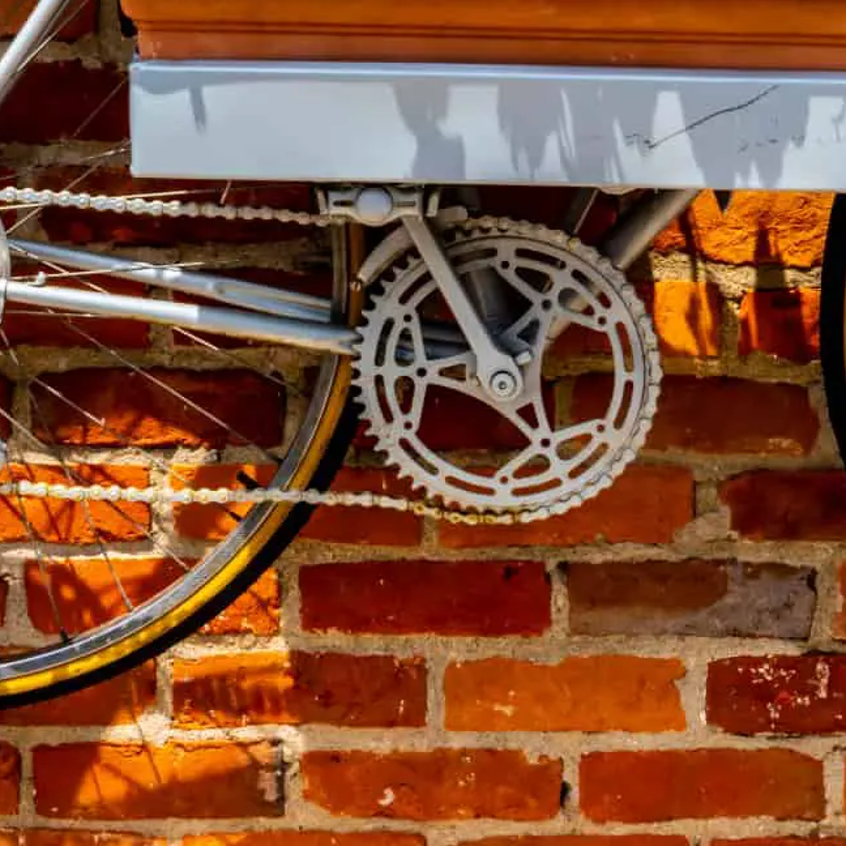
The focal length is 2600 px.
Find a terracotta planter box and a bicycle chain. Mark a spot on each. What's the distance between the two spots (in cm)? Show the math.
Terracotta planter box: at (569, 4), depth ≈ 164.6 cm
Bicycle chain: at (216, 494), depth ≈ 189.6 cm
Gap across the image ≈ 42.6 cm
Depth gap = 189.6 - 164.6 = 25.0 cm
Distance = sqrt(gap across the image^2 + depth gap^2) = sqrt(42.6^2 + 25.0^2) = 49.4 cm
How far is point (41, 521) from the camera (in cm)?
202.4
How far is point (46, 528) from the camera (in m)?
2.025
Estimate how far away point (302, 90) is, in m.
1.640
